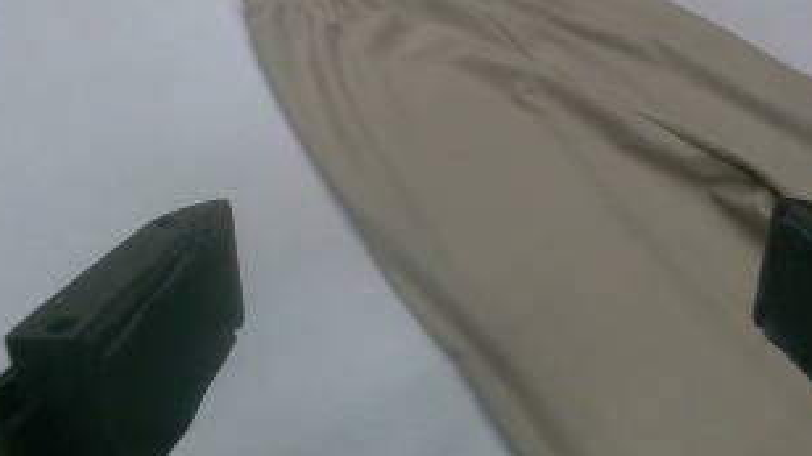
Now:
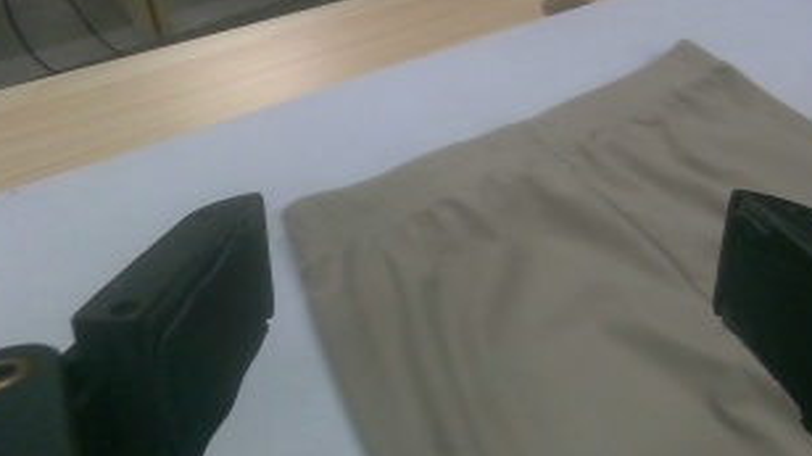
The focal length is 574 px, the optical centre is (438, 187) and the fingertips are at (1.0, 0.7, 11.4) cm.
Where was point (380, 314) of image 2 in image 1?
[295, 32]
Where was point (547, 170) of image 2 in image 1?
out of view
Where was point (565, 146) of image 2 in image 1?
out of view
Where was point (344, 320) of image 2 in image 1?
[270, 34]
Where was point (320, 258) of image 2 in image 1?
[259, 3]
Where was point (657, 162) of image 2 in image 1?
out of view
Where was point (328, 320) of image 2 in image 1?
[260, 35]
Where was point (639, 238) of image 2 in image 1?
[487, 23]
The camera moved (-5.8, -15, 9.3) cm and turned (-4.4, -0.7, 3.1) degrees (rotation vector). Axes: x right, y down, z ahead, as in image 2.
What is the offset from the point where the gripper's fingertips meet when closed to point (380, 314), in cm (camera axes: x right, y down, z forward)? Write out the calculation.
Match in image 1: (295, 32)
Lens distortion: small
Corrected for the turn = (295, 32) rotated by (4.4, 0.7, -3.1) degrees = (290, -8)
Disparity in y = -8 - 314 = -322 px
Pixels from centre = -8 - 187 = -195 px
Depth = (focal length × move down - pixels from centre × move ahead) / disparity = (574 × (-15) - (-195) × 9.3) / (-322) = (-8610 - (-1813.5)) / (-322) = -6796.5 / (-322) = 21.1 cm
Right of the camera = (x - centre x) × depth / focal length = (380 - 438) × 21.1 / 574 = -2.1 cm
Down from the camera = (y - centre y) × depth / focal length = (314 - 187) × 21.1 / 574 = 4.7 cm
Offset = (right, down, depth) - fingertips = (-2.1, 4.7, 21.1) - (1.0, 0.7, 11.4) = (-3.1, 4.0, 9.7) cm
Between the fingers? no
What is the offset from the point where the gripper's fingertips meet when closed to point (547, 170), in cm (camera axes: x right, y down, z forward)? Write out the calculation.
Match in image 1: out of view, so can't triangulate
Depth ≈ 26.9 cm
Right of the camera = (x - centre x) × depth / focal length = (547 - 438) × 26.9 / 574 = 5.1 cm
Down from the camera = (y - centre y) × depth / focal length = (170 - 187) × 26.9 / 574 = -0.8 cm
Offset = (right, down, depth) - fingertips = (5.1, -0.8, 26.9) - (1.0, 0.7, 11.4) = (4.1, -1.5, 15.5) cm
Between the fingers? no
